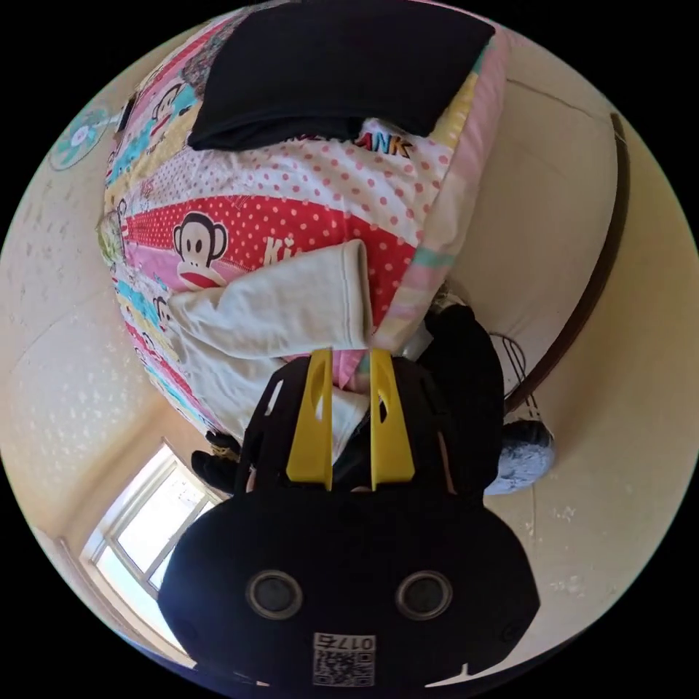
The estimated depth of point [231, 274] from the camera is 27.9cm.
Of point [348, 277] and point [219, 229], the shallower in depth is point [348, 277].
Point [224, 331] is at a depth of 33.6cm.
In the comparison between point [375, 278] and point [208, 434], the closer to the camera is point [375, 278].
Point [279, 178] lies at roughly 17.4cm from the camera.
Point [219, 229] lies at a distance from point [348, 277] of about 25.0cm.
